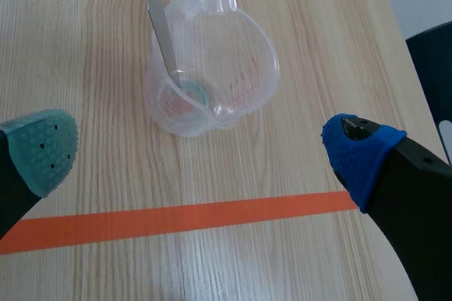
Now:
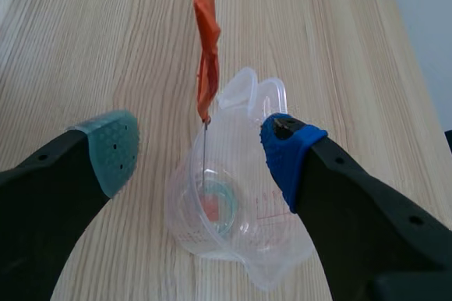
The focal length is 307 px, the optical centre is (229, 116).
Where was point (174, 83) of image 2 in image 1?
[140, 1]
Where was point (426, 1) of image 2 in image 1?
out of view
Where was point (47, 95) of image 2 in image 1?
[26, 17]
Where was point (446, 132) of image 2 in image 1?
[407, 40]
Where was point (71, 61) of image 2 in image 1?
out of view
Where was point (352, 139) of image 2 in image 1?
[313, 43]
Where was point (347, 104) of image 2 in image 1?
[307, 12]
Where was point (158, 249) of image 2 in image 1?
[144, 135]
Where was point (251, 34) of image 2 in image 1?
out of view
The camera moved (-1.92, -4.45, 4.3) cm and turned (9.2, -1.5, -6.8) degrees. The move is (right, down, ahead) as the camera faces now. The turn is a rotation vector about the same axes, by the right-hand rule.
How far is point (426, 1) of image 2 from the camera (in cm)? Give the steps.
Match in image 1: out of view, so can't triangulate
Estimated depth ≈ 84.0 cm
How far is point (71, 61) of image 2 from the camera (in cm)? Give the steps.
Match in image 1: out of view, so can't triangulate
Estimated depth ≈ 23.9 cm
